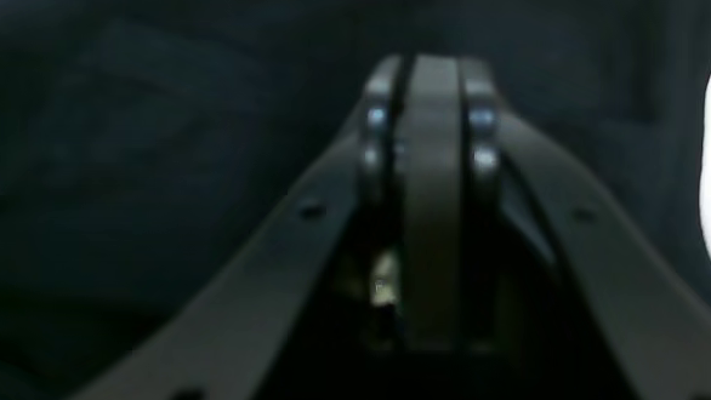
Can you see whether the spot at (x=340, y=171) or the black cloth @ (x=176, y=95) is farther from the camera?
the black cloth @ (x=176, y=95)
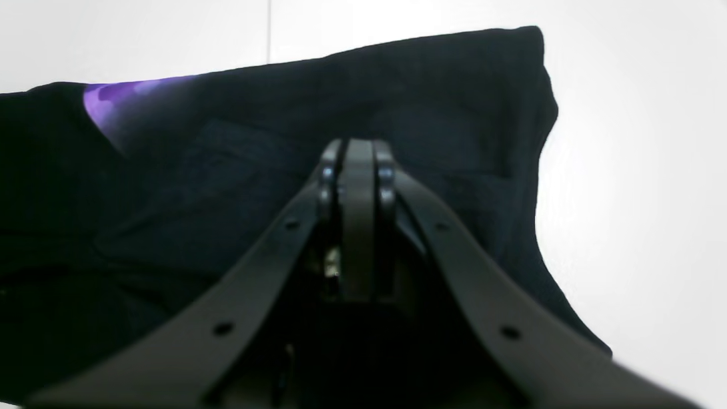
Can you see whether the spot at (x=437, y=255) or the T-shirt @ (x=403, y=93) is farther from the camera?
the T-shirt @ (x=403, y=93)
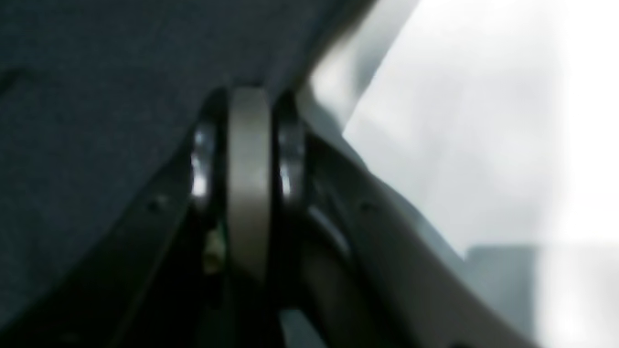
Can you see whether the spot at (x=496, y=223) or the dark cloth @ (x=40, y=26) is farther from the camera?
the dark cloth @ (x=40, y=26)
